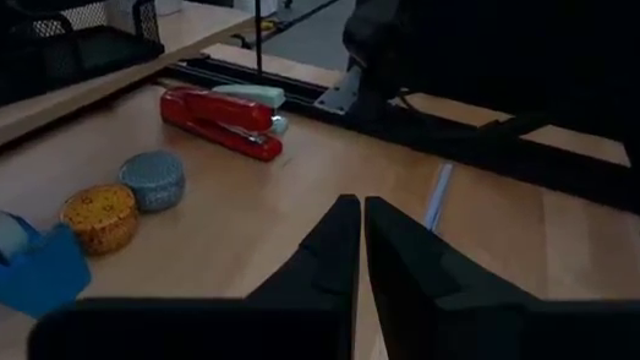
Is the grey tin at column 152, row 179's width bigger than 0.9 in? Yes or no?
Yes.
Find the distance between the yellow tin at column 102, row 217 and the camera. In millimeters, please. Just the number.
346
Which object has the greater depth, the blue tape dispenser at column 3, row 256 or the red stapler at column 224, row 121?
red stapler
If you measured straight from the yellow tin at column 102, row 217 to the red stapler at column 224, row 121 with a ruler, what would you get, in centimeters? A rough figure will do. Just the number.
20
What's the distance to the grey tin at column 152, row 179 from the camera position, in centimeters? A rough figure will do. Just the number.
39
